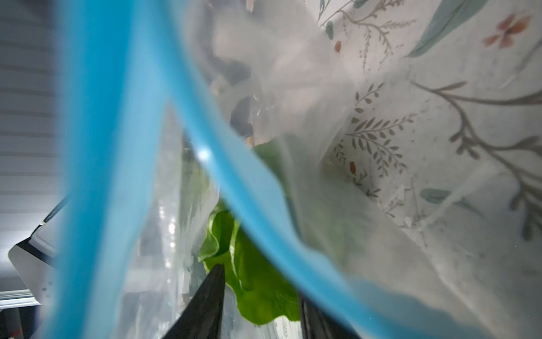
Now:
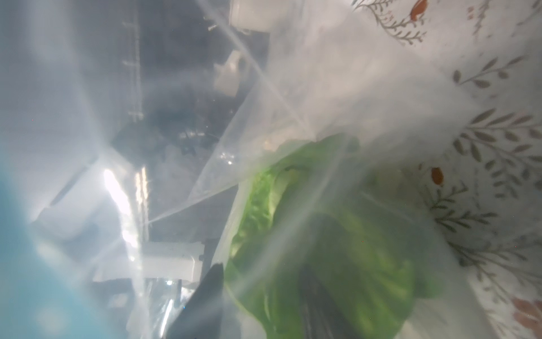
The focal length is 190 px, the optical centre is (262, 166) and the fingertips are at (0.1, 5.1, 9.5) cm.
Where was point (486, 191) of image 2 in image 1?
[375, 174]
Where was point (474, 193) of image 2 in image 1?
[370, 176]
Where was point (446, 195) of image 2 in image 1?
[357, 180]
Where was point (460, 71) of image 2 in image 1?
[358, 92]
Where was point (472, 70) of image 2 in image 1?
[363, 91]
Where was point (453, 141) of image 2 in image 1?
[357, 140]
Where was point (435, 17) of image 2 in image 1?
[345, 55]
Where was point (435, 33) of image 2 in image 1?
[346, 65]
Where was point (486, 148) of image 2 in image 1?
[373, 144]
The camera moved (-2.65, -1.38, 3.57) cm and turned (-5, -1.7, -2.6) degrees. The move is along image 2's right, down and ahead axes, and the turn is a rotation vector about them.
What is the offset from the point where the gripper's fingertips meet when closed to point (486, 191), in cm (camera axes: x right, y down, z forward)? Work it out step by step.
Match in image 1: (375, 174)
Lens distortion: small
Corrected for the turn = (375, 174) rotated by (5, 1.7, 2.6) degrees = (383, 163)
Parallax in x = 383 - 486 = -103 px
Pixels from centre = 383 - 262 = 121 px
Depth = (focal length * move right - pixels from centre * move ahead) / parallax = (190 * (-2.65) - 121 * 3.57) / (-103) = (-503.5 - 431.97) / (-103) = -935.47 / (-103) = 9.1 cm
Right of the camera = (x - centre x) * depth / focal length = (486 - 262) * 9.1 / 190 = 10.7 cm
Down from the camera = (y - centre y) * depth / focal length = (191 - 166) * 9.1 / 190 = 1.2 cm
From the fingertips = (right, down, depth) - fingertips = (10.7, 1.2, 9.1) - (0.1, 5.1, 9.5) = (10.6, -3.9, -0.4) cm
Between the fingers? no
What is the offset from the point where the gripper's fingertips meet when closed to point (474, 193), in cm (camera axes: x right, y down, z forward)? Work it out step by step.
Match in image 1: (370, 176)
Lens distortion: small
Corrected for the turn = (370, 176) rotated by (5, 1.7, 2.6) degrees = (377, 165)
Parallax in x = 377 - 474 = -97 px
Pixels from centre = 377 - 262 = 115 px
Depth = (focal length * move right - pixels from centre * move ahead) / parallax = (190 * (-2.65) - 115 * 3.57) / (-97) = (-503.5 - 410.55) / (-97) = -914.05 / (-97) = 9.4 cm
Right of the camera ~ 10.6 cm
Down from the camera ~ 1.2 cm
From the fingertips = (right, down, depth) - fingertips = (10.6, 1.2, 9.4) - (0.1, 5.1, 9.5) = (10.5, -3.9, -0.1) cm
Between the fingers? no
